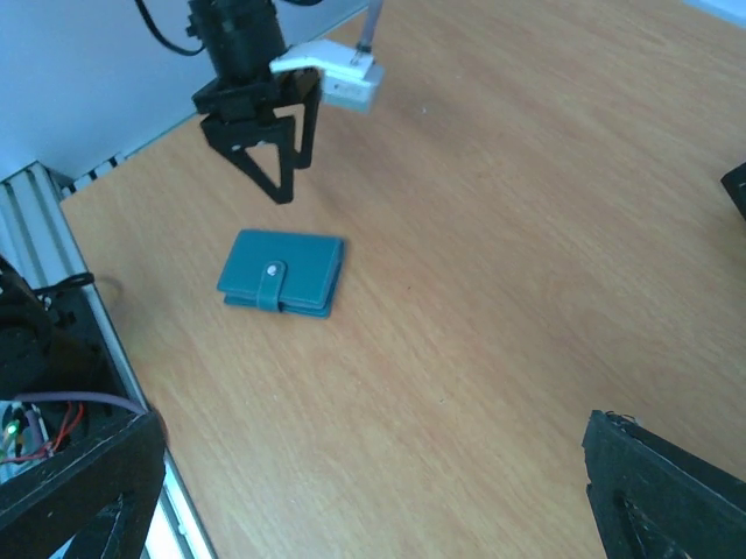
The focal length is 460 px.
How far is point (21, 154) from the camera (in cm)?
55.9
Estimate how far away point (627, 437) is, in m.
0.08
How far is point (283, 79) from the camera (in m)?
0.33
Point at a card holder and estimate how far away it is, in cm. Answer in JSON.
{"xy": [275, 273], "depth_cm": 40.9}
